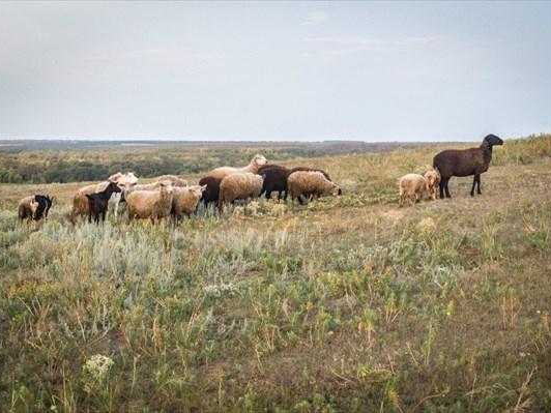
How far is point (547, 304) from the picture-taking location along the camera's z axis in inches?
243

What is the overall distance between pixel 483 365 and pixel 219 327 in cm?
332

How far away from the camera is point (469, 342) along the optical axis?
18.0 ft

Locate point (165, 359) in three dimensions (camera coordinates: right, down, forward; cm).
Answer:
(-131, 182, 566)

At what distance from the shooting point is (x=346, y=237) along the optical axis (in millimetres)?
10667

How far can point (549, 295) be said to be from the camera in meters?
6.44

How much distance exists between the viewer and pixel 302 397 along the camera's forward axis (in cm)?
484

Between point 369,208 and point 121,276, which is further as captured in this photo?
point 369,208

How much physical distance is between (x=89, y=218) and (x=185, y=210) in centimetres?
317

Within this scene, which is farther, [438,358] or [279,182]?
[279,182]

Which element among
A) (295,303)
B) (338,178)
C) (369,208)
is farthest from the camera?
(338,178)

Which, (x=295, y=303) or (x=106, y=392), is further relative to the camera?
(x=295, y=303)

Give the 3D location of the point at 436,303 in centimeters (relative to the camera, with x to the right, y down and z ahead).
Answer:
(227, 137, 662)

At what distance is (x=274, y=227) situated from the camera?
12660 mm

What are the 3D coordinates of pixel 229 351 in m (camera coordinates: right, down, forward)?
(-0.57, 1.78, 5.84)

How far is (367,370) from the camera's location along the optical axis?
4.97 metres

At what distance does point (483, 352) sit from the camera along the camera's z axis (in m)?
5.13

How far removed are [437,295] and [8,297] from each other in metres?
6.52

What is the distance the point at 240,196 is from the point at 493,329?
11.0 metres

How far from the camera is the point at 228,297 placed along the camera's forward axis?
7.56m

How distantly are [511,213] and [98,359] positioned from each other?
969 cm

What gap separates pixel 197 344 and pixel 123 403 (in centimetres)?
121

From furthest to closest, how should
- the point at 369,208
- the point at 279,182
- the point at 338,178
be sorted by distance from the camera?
the point at 338,178 > the point at 279,182 > the point at 369,208
